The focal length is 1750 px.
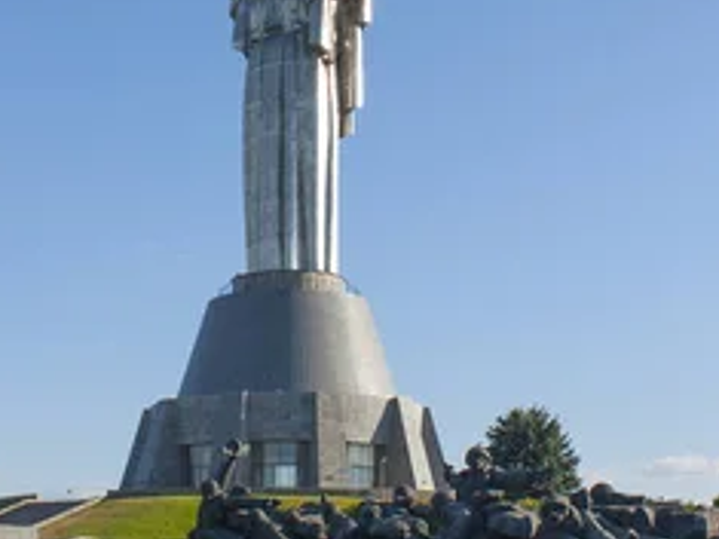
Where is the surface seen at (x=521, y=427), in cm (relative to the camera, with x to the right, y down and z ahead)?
(535, 521, 5845)

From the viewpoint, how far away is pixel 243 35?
54829 millimetres

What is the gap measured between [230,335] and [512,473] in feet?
109

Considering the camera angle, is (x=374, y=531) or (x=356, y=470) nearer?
(x=374, y=531)

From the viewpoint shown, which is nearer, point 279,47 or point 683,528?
point 683,528

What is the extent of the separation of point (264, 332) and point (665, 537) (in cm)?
3354

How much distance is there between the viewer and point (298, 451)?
5062 centimetres

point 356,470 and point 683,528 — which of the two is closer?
point 683,528

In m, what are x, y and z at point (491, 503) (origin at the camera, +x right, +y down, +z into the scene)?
(1.48, 2.64, 19.91)

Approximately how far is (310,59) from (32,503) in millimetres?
15889

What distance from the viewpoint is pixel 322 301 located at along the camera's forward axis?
53.2m

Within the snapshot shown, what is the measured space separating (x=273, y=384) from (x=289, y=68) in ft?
32.8

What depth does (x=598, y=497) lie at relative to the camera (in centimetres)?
2171

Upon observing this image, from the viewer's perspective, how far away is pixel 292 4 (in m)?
53.8

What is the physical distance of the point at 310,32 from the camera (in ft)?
176

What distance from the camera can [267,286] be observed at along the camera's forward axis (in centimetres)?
5355

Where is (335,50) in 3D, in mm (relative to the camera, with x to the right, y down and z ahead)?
(-777, -6891, 54770)

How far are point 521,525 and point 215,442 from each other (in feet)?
107

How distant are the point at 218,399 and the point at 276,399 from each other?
190 cm

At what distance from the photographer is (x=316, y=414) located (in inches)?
1981

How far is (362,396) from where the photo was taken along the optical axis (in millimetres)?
51841
